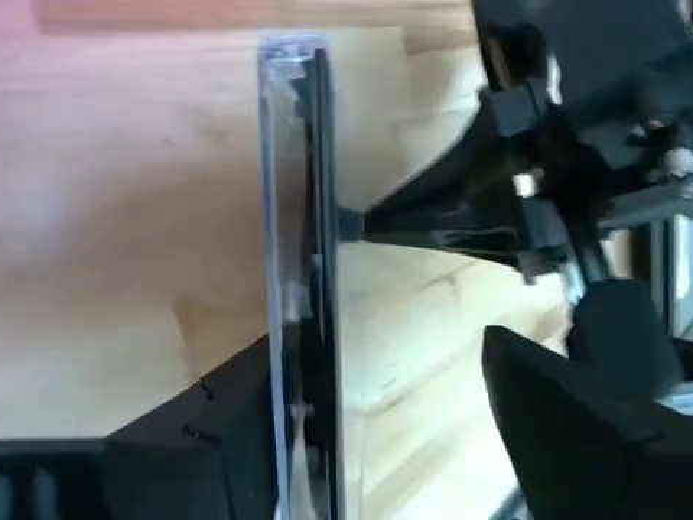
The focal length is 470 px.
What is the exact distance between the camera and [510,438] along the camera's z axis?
9.2 cm

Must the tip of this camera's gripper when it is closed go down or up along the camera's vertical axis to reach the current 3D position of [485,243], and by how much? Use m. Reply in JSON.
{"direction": "up", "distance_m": 0.027}

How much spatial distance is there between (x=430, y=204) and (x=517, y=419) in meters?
0.12

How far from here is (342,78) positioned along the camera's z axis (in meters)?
0.21

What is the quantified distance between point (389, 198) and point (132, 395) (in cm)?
13.0

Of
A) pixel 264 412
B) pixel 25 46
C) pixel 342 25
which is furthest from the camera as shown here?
pixel 342 25

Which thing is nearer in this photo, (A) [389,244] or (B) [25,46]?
(B) [25,46]

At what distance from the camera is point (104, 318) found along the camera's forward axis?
0.15 m

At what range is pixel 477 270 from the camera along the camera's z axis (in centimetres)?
28.3

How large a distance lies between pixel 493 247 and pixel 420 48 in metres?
0.11

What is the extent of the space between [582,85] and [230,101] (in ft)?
0.39

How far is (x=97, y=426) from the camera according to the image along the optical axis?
0.15 meters

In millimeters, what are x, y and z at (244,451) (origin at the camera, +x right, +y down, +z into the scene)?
(-15, 28, 67)

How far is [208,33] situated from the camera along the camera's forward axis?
6.53 inches

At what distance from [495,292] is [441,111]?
0.393ft

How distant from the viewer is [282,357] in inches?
3.41

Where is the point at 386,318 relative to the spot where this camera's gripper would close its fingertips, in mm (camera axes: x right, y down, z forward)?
(8, 10, 128)

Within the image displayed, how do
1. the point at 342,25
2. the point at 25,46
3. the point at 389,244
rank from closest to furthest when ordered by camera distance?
the point at 25,46 → the point at 342,25 → the point at 389,244

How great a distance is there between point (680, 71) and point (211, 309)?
0.16m

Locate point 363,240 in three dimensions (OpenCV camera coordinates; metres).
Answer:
(0.008, -0.009, 0.222)

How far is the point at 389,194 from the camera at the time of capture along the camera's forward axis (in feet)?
0.71

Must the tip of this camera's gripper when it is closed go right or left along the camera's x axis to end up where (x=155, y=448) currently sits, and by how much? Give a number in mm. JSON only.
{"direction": "left", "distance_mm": 30}

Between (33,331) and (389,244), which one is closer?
(33,331)

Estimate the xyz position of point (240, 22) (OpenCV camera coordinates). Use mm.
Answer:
(-39, -88, 173)

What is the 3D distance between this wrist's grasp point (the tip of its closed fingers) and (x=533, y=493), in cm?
4.1

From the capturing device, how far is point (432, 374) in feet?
0.87
